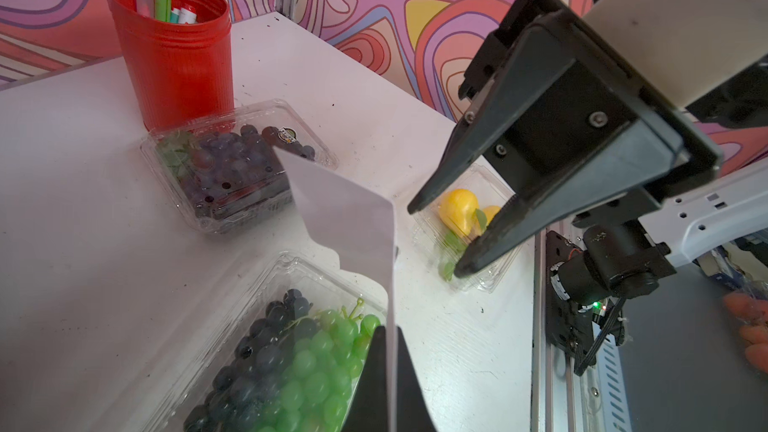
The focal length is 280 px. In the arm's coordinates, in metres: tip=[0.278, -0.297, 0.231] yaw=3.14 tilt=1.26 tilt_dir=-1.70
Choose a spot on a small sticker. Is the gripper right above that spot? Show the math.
Small sticker: at (287, 134)
Spot straight below the gripper: (308, 413)
Error right in the image ≈ -0.076 m
Error up in the image ≈ 0.255 m
Image right, in the arm's axes = (cos(yaw), sin(yaw)) = (cos(3.14), sin(3.14)) = (-1.000, 0.002)
Image up, in the arm's axes = (-sin(yaw), cos(yaw)) = (-0.002, -1.000)
Move = error right × image right + error up × image up = -0.076 × (-1.000, 0.002) + 0.255 × (-0.002, -1.000) = (0.075, -0.255) m
Goal = tip + move = (0.278, -0.297) + (0.075, -0.255) = (0.353, -0.552) m
Distance to move = √(0.075² + (-0.255)²) = 0.266 m
Lined up (within 0.02 m)? 0.266 ≥ 0.02, so no
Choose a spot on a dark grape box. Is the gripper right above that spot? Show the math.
Dark grape box: at (213, 162)
Spot straight below the gripper: (308, 413)
Error right in the image ≈ -0.136 m
Error up in the image ≈ 0.192 m
Image right, in the arm's axes = (cos(yaw), sin(yaw)) = (cos(3.14), sin(3.14)) = (-1.000, 0.002)
Image up, in the arm's axes = (-sin(yaw), cos(yaw)) = (-0.002, -1.000)
Move = error right × image right + error up × image up = -0.136 × (-1.000, 0.002) + 0.192 × (-0.002, -1.000) = (0.136, -0.192) m
Goal = tip + move = (0.278, -0.297) + (0.136, -0.192) = (0.414, -0.489) m
Distance to move = √(0.136² + (-0.192)²) = 0.235 m
Lined up (within 0.02 m)? 0.235 ≥ 0.02, so no
